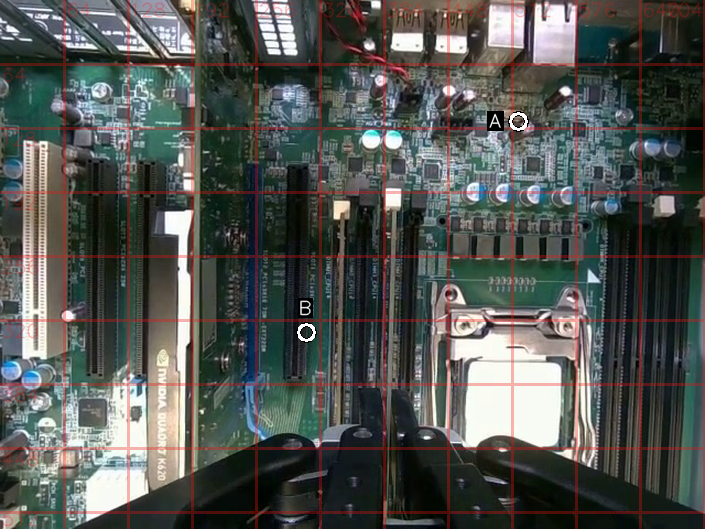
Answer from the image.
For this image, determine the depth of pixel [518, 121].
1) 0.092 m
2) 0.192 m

2

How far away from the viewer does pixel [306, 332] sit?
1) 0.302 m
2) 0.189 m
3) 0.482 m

2

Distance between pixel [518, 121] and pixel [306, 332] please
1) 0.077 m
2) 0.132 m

2

